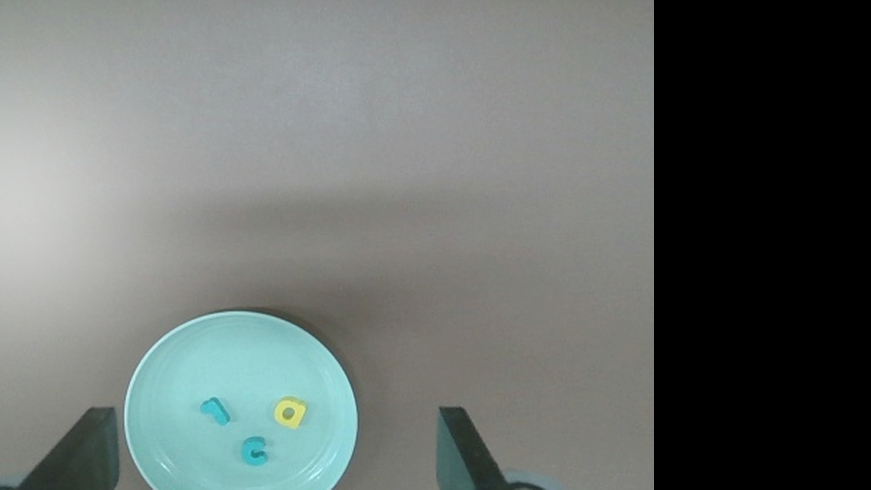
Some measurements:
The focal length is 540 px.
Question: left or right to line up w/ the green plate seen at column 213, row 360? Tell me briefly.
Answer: Left for the green plate seen at column 213, row 360.

